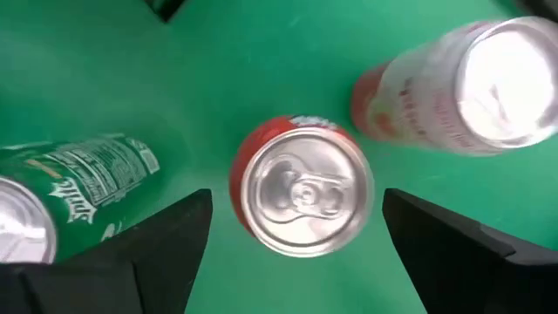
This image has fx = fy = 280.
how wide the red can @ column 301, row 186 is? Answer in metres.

0.060 m.

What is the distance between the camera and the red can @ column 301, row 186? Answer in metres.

0.115 m.

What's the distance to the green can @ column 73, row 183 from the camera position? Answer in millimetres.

118 mm.

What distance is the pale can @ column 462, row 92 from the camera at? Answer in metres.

0.119 m.

